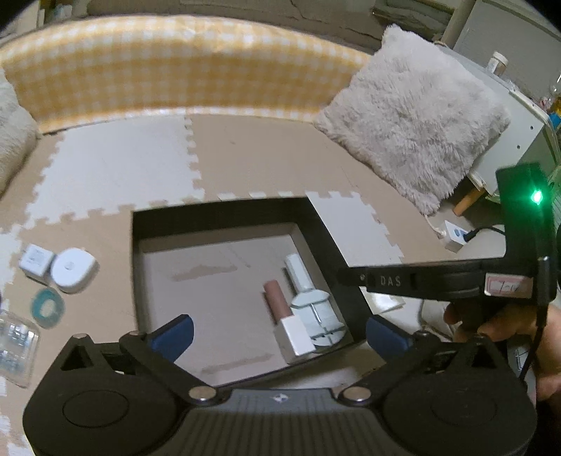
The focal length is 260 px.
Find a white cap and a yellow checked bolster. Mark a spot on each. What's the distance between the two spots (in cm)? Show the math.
White cap: at (294, 339), depth ≈ 23.0 cm
Yellow checked bolster: at (175, 67), depth ≈ 38.0 cm
Offset in the image plane ≈ 49.2 cm
Depth offset = 38.0 - 23.0 = 15.0 cm
Distance = √(offset in the image plane² + depth offset²) = √(49.2² + 15.0²) = 51.4 cm
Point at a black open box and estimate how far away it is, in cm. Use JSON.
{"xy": [224, 214], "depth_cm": 28.0}
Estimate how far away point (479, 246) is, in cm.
37.0
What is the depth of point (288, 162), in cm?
46.6
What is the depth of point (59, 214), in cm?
26.8
